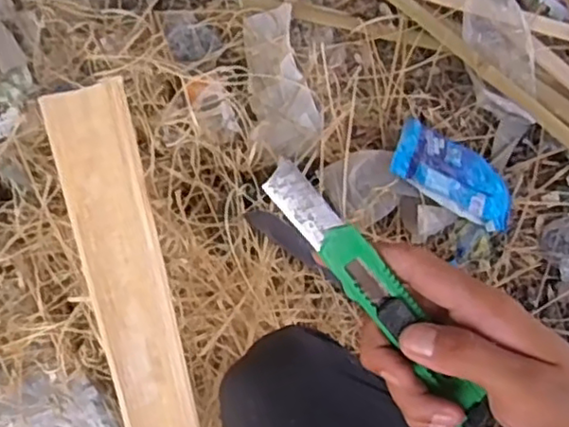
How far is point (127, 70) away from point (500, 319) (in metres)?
0.83

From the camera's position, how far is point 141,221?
291 mm

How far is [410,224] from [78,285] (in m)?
0.45

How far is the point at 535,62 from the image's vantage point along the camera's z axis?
102.7cm

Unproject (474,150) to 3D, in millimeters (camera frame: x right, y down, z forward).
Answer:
(297, -97, 1023)

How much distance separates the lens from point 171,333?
29.7 centimetres

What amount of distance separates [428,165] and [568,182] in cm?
22.7

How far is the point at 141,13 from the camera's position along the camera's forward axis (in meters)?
1.12

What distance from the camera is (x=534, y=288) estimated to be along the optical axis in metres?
0.93

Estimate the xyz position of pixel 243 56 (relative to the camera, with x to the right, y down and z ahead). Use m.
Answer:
(-0.060, -0.240, 1.078)

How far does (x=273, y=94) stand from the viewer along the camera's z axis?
103.7 centimetres

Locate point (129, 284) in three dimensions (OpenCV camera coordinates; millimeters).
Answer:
(-69, 33, 302)

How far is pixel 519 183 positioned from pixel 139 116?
1.848 feet

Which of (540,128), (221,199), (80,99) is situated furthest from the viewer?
(540,128)

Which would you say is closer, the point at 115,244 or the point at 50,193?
the point at 115,244

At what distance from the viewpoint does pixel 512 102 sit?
0.98 metres

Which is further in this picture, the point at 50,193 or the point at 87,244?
the point at 50,193

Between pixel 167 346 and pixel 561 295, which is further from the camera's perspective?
pixel 561 295

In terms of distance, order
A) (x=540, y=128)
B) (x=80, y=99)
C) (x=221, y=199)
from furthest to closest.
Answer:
(x=540, y=128) → (x=221, y=199) → (x=80, y=99)

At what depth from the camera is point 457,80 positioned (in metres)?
1.07

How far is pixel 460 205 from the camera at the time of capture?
0.91 metres

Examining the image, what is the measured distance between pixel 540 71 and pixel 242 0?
1.594 feet

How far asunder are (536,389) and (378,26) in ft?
2.90
